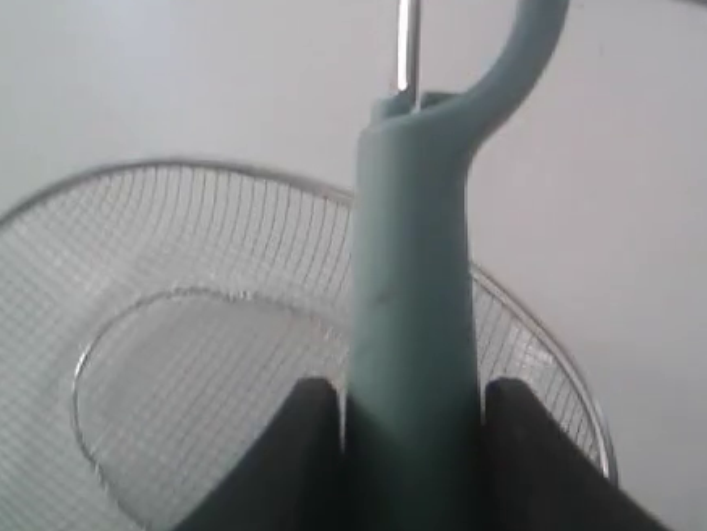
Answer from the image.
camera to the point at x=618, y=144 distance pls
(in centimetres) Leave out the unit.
46.0

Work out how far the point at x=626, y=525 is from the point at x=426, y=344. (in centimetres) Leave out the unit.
3.8

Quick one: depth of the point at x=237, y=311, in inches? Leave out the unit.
16.3

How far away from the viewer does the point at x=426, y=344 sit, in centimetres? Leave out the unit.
10.8

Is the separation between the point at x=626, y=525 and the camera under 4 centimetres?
no

